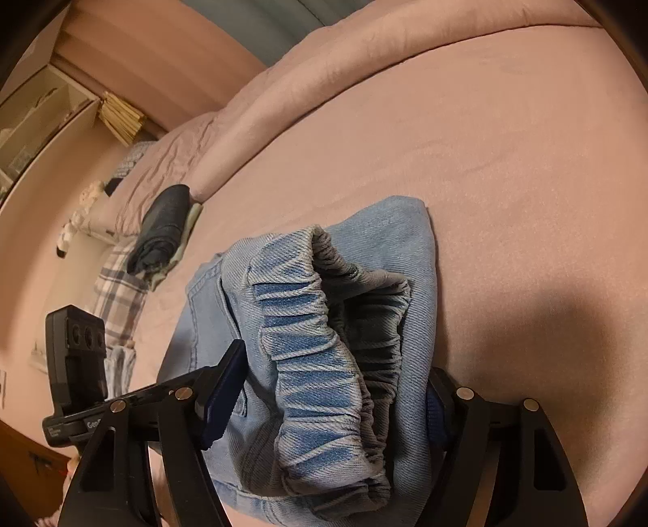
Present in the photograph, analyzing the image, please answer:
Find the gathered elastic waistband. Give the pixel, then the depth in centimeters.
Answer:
(324, 365), 7.5 centimeters

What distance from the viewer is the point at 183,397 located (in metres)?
0.066

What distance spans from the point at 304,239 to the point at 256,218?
21.3 centimetres

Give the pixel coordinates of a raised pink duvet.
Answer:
[365, 61]

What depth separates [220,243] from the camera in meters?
0.323

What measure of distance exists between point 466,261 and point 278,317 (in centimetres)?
7.8

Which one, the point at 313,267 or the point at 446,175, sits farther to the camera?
the point at 446,175

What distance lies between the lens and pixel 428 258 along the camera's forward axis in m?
0.100

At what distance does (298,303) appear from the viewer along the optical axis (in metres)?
0.079

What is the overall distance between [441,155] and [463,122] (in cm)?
3.9

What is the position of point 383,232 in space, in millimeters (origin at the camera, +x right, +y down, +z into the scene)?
(29, -21, 119)

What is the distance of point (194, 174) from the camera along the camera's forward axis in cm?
54.1

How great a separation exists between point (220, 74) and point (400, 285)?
1.383 metres

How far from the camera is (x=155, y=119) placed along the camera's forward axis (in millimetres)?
1027

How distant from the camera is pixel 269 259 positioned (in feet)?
0.277

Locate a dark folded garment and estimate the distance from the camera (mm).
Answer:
(162, 227), 474 mm

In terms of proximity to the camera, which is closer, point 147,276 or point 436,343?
point 436,343

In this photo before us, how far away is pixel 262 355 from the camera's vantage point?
8.9 cm

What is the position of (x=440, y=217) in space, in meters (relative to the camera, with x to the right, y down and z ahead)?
(0.057, -0.029, 0.112)

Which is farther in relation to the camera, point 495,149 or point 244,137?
point 244,137
